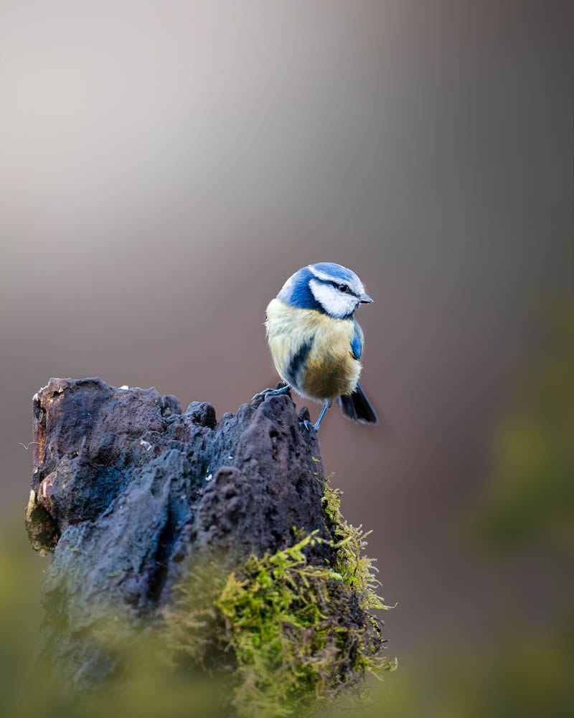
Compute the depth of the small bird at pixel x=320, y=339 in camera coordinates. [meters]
Somewhere near 0.376 m.

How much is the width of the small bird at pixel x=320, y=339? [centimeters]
4.8 cm

